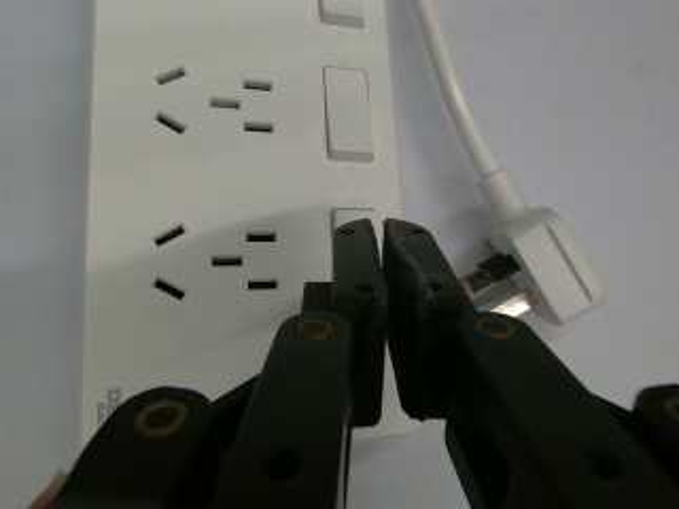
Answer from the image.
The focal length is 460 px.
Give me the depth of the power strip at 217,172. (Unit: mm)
123 mm
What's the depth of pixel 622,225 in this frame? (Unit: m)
0.190 m
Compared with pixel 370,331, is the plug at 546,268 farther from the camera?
yes
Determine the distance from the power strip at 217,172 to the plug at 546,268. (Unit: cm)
10.0 cm
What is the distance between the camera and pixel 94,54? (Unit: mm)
120 mm
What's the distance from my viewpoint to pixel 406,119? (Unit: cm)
17.0 cm
